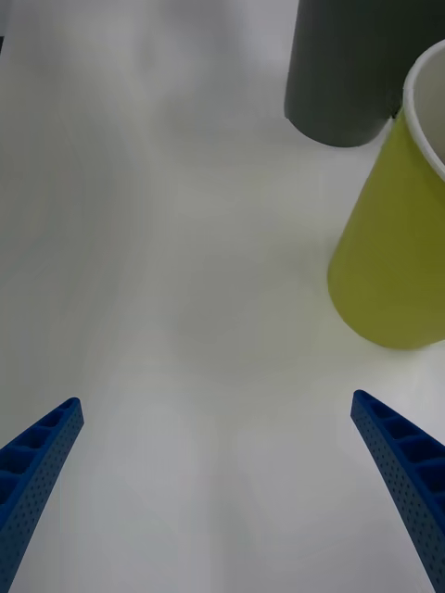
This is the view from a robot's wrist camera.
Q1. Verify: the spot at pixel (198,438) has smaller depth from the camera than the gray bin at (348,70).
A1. yes

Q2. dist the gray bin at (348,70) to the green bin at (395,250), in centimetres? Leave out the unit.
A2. 29

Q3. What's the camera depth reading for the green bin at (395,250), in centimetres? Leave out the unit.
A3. 29

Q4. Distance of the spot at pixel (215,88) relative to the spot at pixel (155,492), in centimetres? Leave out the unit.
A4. 58

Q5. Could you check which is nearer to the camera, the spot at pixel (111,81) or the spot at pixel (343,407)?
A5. spot at pixel (343,407)

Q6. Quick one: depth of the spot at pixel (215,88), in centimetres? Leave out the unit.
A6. 59

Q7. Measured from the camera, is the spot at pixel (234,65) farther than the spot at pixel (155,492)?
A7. yes

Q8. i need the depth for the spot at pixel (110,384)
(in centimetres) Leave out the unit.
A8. 37

